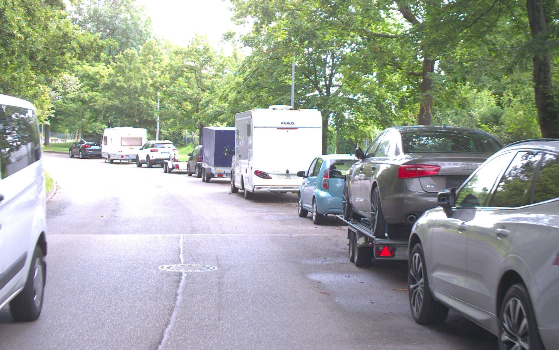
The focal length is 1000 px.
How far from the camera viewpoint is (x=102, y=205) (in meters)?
27.5

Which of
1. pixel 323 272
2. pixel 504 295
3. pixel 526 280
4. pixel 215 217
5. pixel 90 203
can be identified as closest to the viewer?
pixel 526 280

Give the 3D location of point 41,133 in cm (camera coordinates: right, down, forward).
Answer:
(-211, -34, 893)

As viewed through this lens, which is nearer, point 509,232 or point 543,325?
point 543,325

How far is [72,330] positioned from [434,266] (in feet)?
10.4

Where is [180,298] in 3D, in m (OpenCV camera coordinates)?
(-1.02, 1.32, 10.51)

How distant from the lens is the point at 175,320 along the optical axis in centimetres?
919

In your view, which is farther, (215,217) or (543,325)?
(215,217)

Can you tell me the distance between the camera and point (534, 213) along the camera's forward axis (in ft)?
20.9

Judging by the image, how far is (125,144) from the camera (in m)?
68.5

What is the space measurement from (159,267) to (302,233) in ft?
21.3

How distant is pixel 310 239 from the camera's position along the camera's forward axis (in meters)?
17.9

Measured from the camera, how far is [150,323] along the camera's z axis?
896 centimetres

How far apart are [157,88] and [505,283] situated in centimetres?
7200

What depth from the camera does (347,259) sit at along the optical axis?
14.6 meters

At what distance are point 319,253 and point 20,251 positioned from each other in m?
8.24

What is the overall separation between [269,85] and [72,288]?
33883mm

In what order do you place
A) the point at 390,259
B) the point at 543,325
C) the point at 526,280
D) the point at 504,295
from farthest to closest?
the point at 390,259
the point at 504,295
the point at 526,280
the point at 543,325

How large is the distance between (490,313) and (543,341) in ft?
4.14

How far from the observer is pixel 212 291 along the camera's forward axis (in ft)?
36.4

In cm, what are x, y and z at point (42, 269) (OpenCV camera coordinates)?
(-209, 86, 888)

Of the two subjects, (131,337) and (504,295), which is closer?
(504,295)

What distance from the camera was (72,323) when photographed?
29.3 ft
